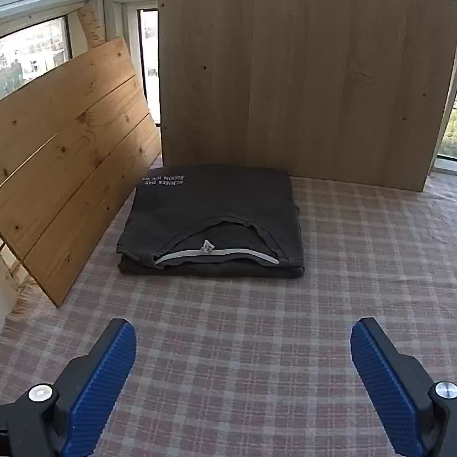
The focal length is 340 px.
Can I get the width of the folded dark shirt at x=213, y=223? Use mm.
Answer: 304 mm.
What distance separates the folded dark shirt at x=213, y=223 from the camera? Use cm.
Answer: 56.7 cm.
